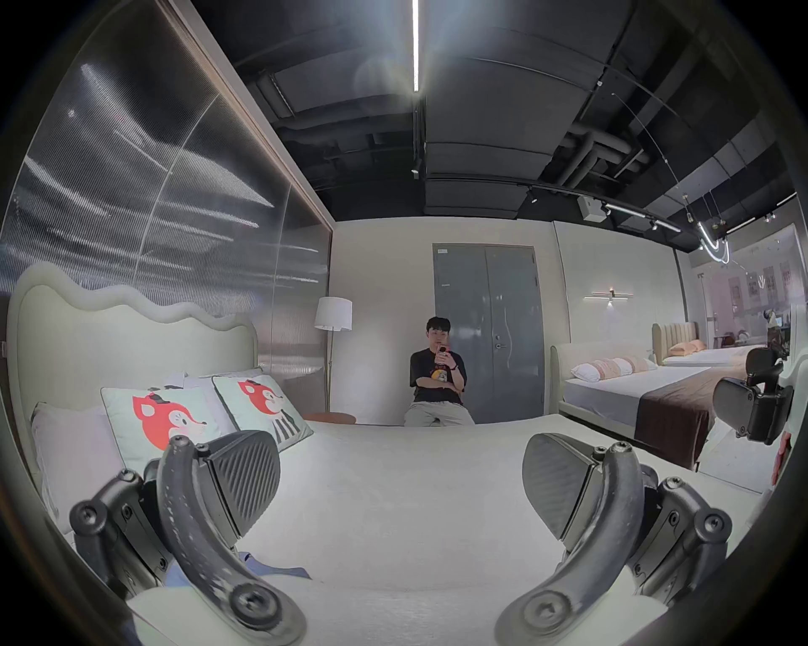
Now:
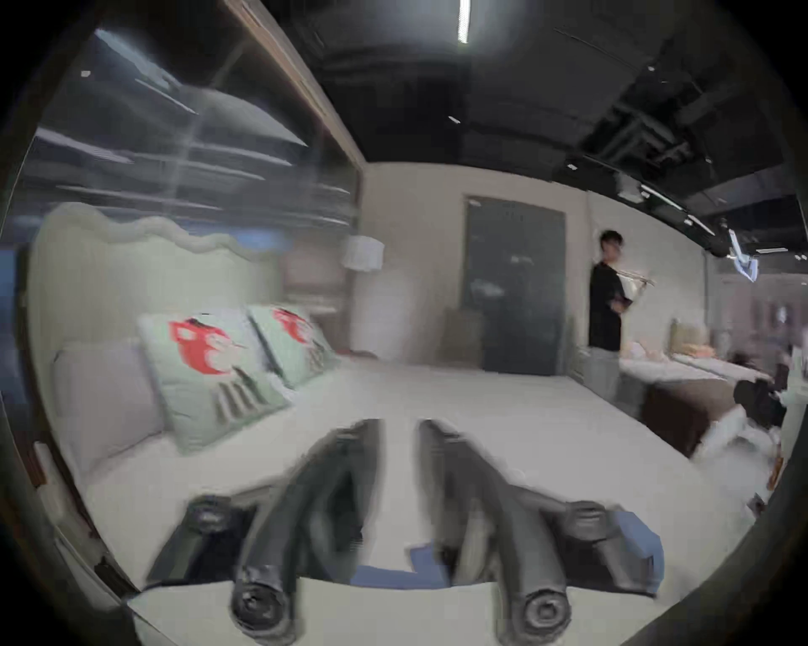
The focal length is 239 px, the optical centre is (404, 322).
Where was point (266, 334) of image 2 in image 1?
[230, 408]
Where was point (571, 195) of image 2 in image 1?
[537, 228]
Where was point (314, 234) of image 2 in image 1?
[283, 297]
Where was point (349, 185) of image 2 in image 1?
[320, 244]
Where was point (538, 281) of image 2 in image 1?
[514, 320]
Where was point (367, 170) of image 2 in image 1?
[336, 229]
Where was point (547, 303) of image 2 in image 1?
[526, 340]
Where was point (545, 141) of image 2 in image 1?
[505, 179]
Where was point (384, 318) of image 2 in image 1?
[363, 376]
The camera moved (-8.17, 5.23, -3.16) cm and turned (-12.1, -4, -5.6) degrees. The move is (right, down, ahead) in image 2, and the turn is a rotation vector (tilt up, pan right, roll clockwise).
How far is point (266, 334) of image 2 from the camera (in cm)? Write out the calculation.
Same point in image 1: (230, 408)
Lens distortion: too large to triangulate
Estimated depth ≈ 90.5 cm
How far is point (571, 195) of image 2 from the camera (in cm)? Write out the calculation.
Same point in image 1: (537, 228)
Lens distortion: too large to triangulate
Estimated depth ≈ 253.2 cm
